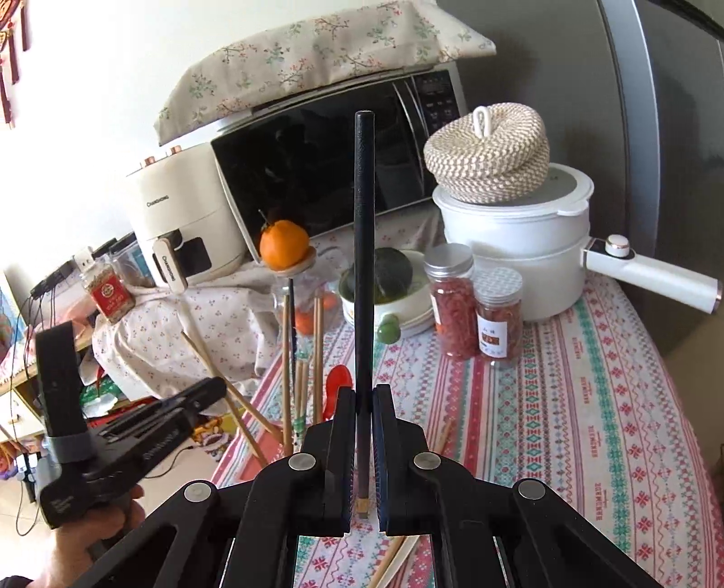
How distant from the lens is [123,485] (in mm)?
123

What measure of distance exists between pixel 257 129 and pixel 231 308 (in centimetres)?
34.9

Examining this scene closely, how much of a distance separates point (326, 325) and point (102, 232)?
85.7cm

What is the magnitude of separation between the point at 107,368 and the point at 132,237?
13.22 inches

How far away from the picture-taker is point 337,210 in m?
0.606

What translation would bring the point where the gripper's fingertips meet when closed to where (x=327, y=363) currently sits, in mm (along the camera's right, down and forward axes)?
(-57, 54, 370)

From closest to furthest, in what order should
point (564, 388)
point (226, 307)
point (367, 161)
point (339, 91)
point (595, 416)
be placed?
1. point (367, 161)
2. point (595, 416)
3. point (564, 388)
4. point (339, 91)
5. point (226, 307)

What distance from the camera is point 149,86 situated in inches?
25.69

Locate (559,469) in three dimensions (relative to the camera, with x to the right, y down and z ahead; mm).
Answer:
(195, 165, 264)

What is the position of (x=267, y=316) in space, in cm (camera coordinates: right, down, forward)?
(-19.7, 2.6, 66.6)

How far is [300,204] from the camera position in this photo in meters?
0.581

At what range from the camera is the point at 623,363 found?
0.326 meters

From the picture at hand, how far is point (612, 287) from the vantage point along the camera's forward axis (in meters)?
0.434

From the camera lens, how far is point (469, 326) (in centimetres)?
39.8

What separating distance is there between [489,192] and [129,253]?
2.609ft

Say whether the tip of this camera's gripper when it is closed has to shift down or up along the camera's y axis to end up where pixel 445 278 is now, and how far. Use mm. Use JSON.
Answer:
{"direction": "up", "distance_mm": 65}

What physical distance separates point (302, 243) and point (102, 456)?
0.422 m

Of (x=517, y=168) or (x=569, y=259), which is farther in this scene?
(x=569, y=259)

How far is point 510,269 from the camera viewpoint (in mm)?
364

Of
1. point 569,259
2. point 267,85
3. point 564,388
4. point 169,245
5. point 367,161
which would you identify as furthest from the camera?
point 169,245

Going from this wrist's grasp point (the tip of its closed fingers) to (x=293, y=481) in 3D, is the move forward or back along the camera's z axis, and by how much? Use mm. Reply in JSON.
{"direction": "back", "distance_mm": 69}

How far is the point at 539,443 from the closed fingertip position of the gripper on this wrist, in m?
0.274

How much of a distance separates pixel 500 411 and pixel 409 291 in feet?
0.732

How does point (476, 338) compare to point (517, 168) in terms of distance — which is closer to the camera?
point (517, 168)

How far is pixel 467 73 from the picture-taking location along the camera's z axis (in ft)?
1.760

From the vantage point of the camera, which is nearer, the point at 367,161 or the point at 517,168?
the point at 367,161

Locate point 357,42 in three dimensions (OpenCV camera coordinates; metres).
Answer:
(-0.011, -0.433, 0.430)
